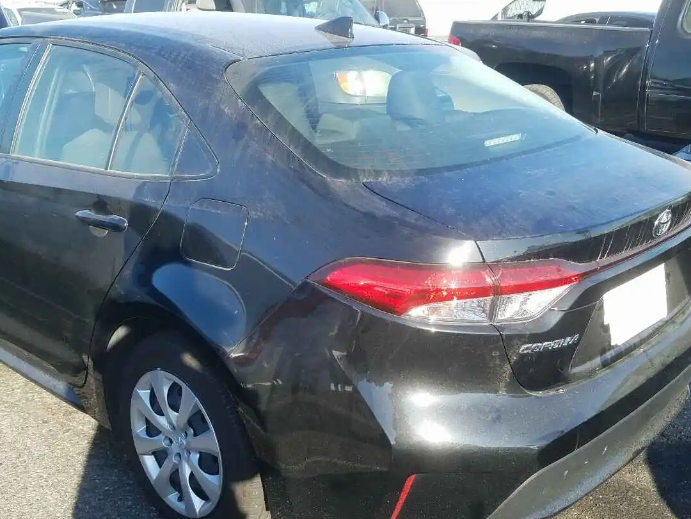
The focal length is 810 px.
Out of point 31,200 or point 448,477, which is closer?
point 448,477

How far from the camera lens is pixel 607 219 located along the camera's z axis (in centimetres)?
222

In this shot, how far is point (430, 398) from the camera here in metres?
2.08

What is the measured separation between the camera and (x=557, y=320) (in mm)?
2113

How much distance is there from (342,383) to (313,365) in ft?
0.31

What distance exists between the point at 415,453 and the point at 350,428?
0.18 metres

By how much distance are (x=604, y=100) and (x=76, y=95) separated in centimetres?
533

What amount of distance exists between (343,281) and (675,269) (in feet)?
3.74

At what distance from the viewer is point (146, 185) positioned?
104 inches

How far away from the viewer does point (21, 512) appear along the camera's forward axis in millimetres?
2867

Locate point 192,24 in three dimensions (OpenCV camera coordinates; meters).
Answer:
(-0.57, -0.88, 3.06)

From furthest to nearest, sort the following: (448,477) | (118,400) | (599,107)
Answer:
(599,107) → (118,400) → (448,477)

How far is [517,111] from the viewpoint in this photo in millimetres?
3056

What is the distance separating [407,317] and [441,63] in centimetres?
153

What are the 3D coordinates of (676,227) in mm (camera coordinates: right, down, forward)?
(1020, -96, 2541)

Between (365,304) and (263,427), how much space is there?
20.1 inches

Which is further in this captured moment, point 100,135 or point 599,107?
point 599,107

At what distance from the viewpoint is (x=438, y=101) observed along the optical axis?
2.96 metres

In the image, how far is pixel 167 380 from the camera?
2595 mm

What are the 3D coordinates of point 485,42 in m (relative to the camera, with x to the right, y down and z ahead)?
(1.37, -2.12, 8.10)

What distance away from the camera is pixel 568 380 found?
7.22ft

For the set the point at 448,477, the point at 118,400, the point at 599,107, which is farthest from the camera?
the point at 599,107

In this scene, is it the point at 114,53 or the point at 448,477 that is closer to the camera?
the point at 448,477
